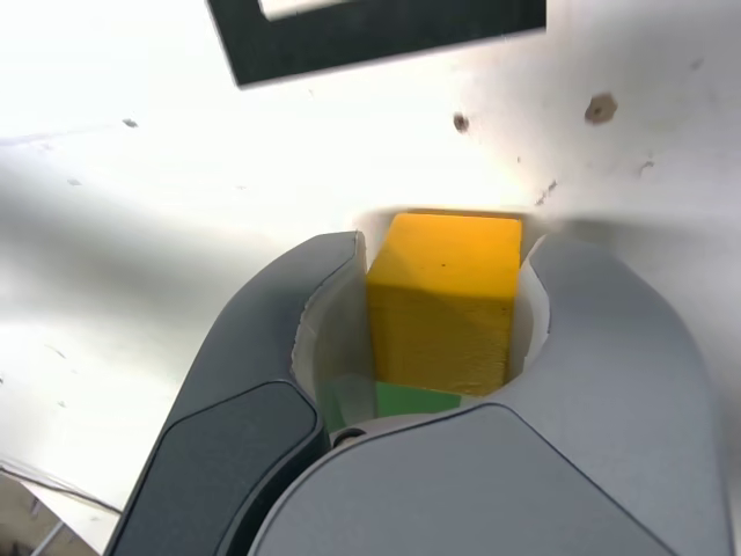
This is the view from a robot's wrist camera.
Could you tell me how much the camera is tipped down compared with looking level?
50 degrees.
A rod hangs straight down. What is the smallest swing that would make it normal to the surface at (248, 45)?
1 degree.
